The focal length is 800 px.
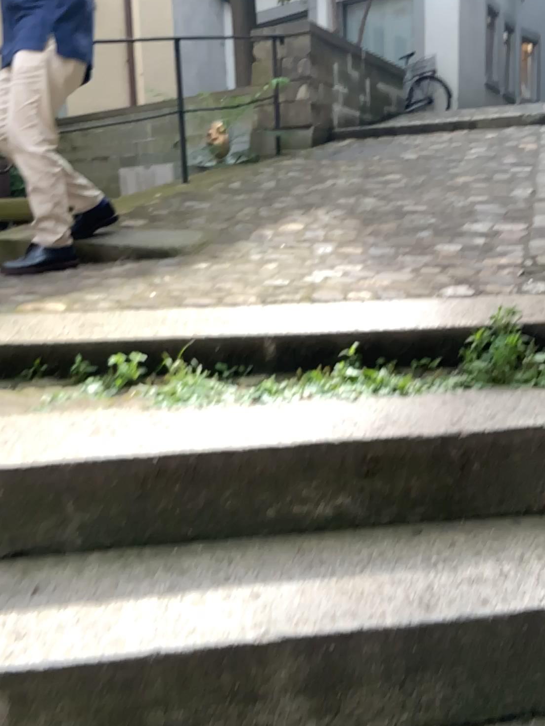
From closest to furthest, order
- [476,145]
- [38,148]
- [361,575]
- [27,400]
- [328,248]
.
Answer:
1. [361,575]
2. [27,400]
3. [328,248]
4. [38,148]
5. [476,145]

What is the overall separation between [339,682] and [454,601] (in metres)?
0.20

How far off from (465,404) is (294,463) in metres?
0.37

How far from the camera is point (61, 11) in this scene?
116 inches

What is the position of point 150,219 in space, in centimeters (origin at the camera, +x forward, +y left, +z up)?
(369, 57, 67)

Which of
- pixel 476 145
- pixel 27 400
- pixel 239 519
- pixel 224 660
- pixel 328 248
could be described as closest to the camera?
pixel 224 660

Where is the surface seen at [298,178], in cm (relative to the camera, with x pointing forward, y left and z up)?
(422, -14, 97)

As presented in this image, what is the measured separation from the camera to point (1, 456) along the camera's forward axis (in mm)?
1313

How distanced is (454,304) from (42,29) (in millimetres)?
1993

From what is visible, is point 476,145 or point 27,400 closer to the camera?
point 27,400

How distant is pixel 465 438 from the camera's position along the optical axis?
1425 millimetres

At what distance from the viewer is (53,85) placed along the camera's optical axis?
299 cm

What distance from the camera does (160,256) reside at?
2.86m

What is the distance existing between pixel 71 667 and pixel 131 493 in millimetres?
357

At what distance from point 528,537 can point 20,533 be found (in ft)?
2.81

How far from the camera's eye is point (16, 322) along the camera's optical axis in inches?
77.7

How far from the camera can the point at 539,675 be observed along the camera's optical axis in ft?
3.82

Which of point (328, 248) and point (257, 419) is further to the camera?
point (328, 248)

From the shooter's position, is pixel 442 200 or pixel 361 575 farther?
pixel 442 200

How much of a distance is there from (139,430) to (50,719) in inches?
19.4

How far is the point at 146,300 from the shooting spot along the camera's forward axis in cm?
211

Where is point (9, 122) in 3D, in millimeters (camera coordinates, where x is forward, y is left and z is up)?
(3017, 994, 906)

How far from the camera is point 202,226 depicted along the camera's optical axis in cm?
333
